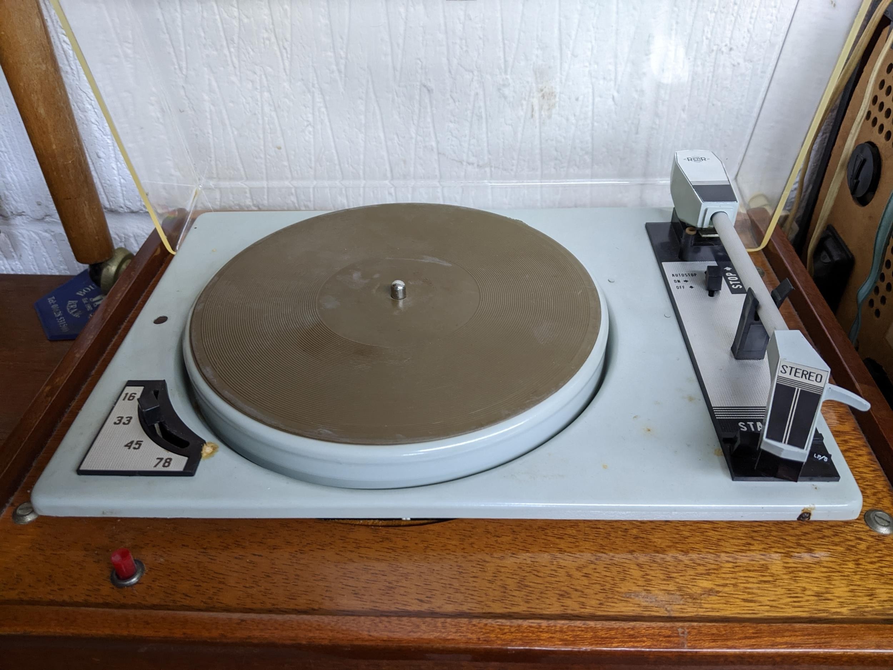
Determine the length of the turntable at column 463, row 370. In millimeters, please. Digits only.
356
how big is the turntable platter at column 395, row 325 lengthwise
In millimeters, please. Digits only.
201
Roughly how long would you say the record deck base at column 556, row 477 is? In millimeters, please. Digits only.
329
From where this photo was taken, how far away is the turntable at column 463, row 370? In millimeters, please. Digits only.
418
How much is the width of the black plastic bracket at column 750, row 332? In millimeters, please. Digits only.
16
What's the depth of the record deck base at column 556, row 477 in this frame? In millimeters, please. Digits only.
395
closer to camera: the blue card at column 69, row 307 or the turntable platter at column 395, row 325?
turntable platter
